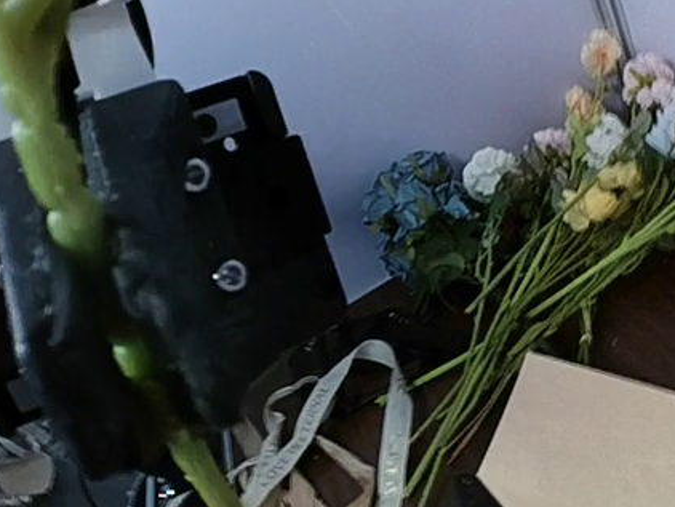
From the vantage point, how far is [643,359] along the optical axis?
0.430 metres

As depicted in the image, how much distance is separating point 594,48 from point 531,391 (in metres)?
0.518

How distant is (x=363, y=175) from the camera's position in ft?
2.302

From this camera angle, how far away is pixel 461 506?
0.281 ft

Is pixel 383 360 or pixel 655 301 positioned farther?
pixel 383 360

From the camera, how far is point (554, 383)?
16.70 inches

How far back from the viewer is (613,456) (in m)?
0.376

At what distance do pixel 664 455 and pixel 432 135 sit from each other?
48.4cm

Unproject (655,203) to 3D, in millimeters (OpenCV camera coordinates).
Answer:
(312, -44, 469)

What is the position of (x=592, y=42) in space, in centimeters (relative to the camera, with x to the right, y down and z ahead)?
(36.8, -29.6, 67.7)

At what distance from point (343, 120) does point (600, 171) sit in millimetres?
314

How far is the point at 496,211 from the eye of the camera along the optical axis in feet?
1.938

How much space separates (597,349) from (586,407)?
3.19 inches

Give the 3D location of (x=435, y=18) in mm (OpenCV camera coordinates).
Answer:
(123, -289, 620)

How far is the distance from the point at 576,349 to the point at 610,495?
0.491 feet

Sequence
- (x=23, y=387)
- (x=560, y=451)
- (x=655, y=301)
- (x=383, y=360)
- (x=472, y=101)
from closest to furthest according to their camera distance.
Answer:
(x=23, y=387)
(x=560, y=451)
(x=655, y=301)
(x=383, y=360)
(x=472, y=101)

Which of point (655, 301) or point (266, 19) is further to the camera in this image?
point (266, 19)

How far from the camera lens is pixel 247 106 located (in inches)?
5.11

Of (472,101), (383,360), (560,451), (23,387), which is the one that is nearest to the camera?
(23,387)

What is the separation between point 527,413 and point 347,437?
193 mm

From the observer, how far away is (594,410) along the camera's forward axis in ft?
1.324

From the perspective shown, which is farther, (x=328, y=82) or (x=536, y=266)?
(x=328, y=82)

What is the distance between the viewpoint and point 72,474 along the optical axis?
69.1 centimetres
